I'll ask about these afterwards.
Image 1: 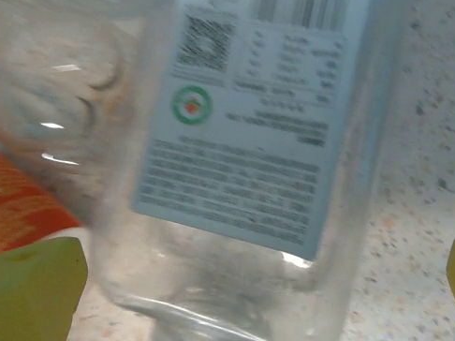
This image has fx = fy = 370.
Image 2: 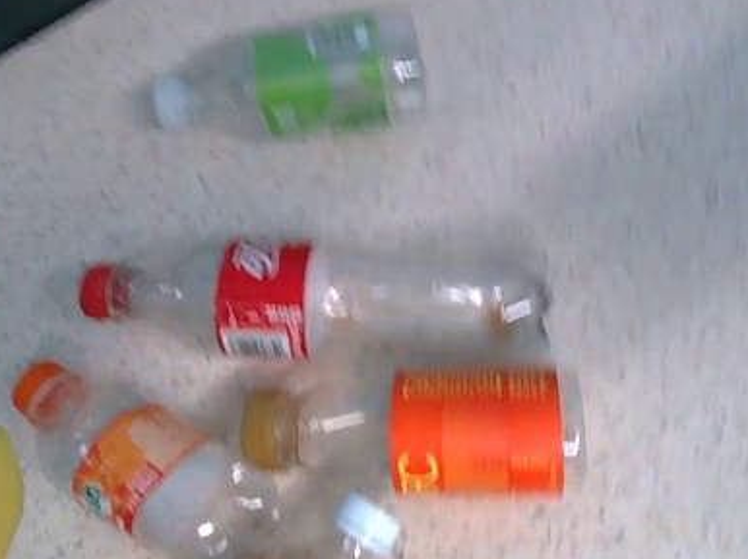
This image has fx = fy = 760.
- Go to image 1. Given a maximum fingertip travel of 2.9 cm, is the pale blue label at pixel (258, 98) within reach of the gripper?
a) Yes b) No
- b)
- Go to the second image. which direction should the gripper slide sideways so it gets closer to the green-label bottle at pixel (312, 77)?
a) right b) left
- b)
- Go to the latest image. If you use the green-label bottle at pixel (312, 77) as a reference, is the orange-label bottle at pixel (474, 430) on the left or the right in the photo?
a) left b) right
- b)
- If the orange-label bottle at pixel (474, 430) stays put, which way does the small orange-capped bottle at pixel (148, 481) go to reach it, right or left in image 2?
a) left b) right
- b)
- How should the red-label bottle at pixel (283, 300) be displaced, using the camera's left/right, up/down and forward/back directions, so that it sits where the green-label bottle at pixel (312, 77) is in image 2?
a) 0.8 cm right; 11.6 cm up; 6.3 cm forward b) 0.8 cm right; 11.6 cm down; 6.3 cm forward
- a)
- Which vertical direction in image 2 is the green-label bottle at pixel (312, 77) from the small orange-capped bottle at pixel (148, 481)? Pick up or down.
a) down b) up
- b)
